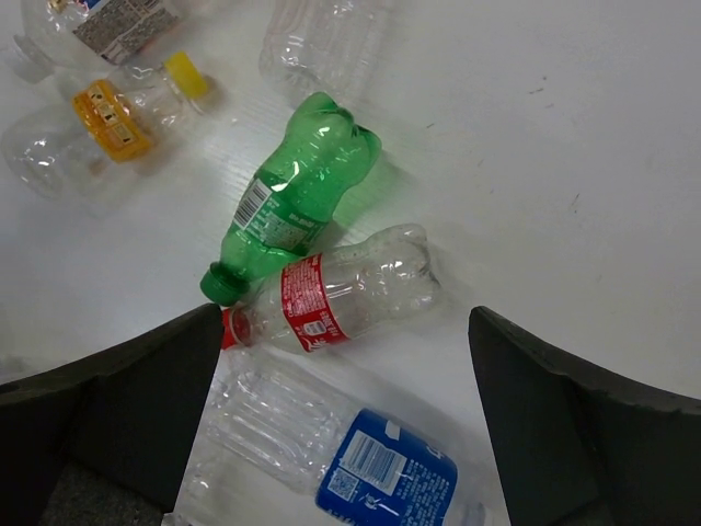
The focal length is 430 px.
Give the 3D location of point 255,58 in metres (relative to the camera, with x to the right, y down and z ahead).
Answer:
(-0.084, -0.161, 0.342)

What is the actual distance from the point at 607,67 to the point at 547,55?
0.043 m

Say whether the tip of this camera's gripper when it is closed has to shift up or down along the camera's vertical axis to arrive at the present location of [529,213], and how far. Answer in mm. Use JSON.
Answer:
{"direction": "up", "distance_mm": 52}

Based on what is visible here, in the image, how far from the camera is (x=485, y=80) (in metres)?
0.316

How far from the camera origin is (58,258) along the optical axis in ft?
1.142

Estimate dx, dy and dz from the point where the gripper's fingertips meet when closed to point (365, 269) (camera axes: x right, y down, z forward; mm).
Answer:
(9, -14, 111)

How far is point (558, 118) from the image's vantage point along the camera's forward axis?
306mm

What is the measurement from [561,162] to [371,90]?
0.488 feet

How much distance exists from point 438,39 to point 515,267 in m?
0.181

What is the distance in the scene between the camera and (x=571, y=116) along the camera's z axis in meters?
0.305

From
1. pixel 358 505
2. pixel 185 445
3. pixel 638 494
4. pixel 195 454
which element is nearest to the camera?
pixel 638 494

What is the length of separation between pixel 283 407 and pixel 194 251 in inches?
5.37

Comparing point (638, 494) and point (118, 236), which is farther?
point (118, 236)

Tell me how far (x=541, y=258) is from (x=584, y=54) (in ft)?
0.500

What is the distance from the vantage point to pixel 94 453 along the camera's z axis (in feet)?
0.260

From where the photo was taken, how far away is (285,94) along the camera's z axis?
1.105 ft

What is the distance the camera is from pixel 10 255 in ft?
1.162

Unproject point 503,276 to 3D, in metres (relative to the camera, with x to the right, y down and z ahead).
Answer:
(0.100, 0.012, 0.300)

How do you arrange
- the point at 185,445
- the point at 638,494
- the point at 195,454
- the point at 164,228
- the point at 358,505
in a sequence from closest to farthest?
the point at 638,494 → the point at 185,445 → the point at 358,505 → the point at 195,454 → the point at 164,228

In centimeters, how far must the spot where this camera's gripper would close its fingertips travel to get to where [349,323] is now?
11.4

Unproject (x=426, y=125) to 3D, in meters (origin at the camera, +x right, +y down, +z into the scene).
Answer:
(0.049, -0.100, 0.318)

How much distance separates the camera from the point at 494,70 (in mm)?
316

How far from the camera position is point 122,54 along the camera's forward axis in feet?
1.132

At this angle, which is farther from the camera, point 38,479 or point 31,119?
point 31,119

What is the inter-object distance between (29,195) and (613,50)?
0.474 m

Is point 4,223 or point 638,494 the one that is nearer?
point 638,494

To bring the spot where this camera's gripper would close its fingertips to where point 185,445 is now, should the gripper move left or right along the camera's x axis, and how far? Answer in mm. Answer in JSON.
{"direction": "left", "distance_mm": 43}
